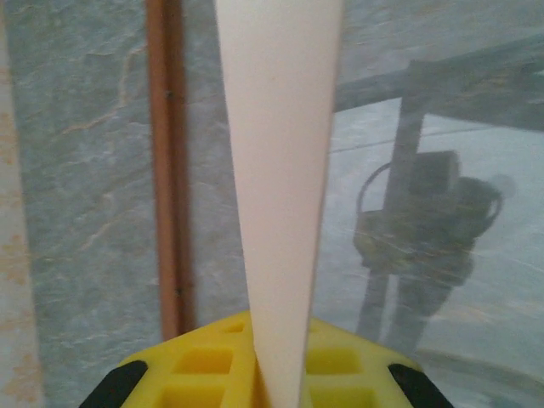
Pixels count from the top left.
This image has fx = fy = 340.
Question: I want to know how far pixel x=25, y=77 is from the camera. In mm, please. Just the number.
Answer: 315

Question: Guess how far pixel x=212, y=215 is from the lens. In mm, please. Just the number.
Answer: 235

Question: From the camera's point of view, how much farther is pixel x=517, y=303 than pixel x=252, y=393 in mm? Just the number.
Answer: 107

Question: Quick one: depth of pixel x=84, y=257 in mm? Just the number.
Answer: 298

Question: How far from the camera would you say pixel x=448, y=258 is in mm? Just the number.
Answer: 175

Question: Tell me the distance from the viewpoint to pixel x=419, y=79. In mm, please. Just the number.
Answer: 174

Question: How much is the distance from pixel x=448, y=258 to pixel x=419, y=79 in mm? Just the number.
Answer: 96

